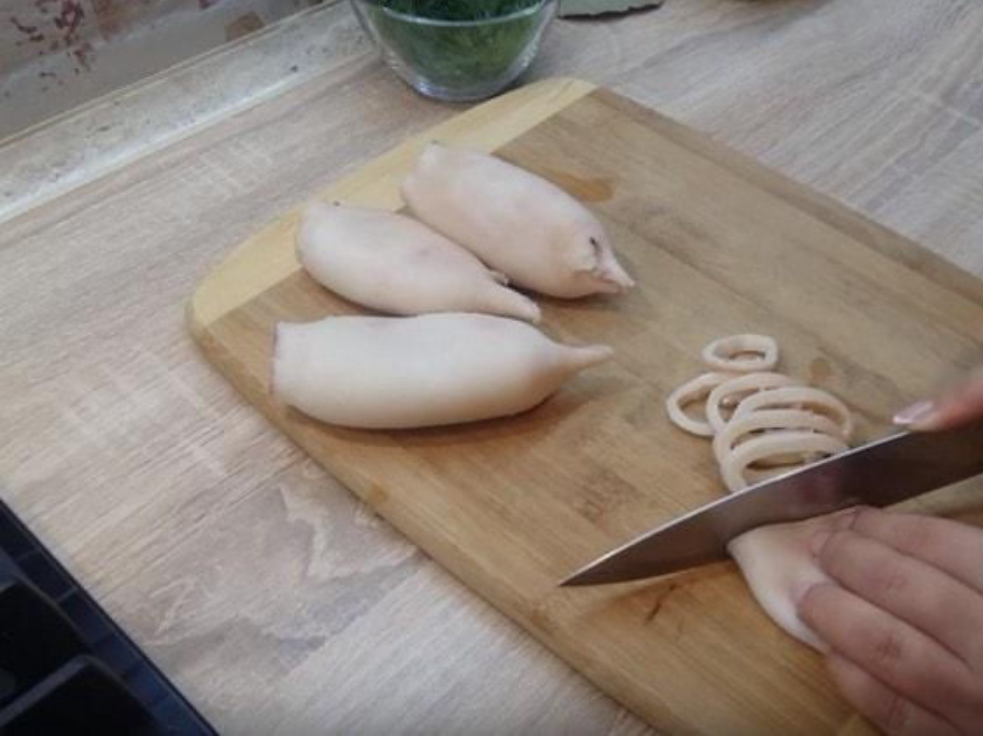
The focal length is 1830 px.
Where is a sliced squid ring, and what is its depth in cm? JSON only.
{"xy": [773, 449], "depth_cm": 72.6}
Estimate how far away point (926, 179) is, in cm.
90.8
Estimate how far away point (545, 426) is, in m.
0.755
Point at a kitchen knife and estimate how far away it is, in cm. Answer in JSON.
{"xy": [820, 495], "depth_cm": 70.6}
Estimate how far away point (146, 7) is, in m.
0.963
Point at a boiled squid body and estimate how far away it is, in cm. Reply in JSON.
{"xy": [419, 367], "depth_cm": 72.9}
